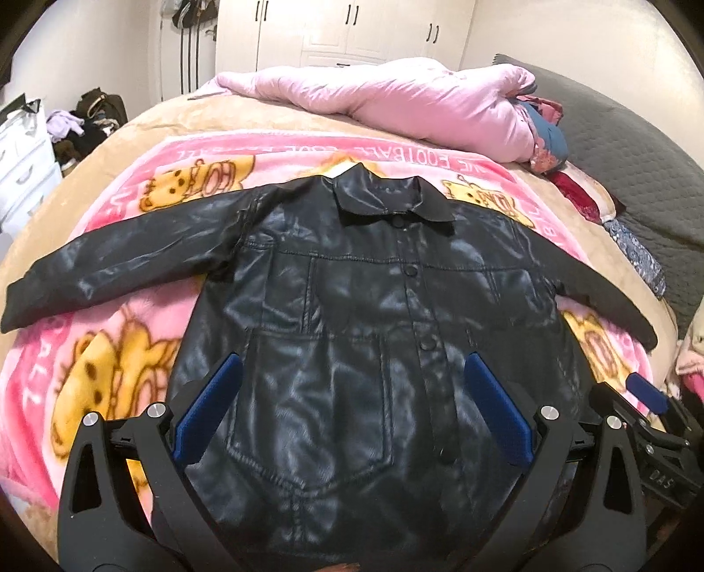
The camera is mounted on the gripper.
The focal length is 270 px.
11 centimetres — is the point at column 209, row 262 closer than that to the camera? (Y/N)
N
Need the farther of the point at column 503, row 431 and the point at column 192, row 353 from the camera.
My answer is the point at column 192, row 353.
Is it the point at column 187, row 86 or the point at column 389, row 419 that's farther from the camera?
The point at column 187, row 86 is further away.
Estimate the distance between the camera and the point at column 356, row 136.
The camera is 61.9 centimetres from the point at column 356, row 136.
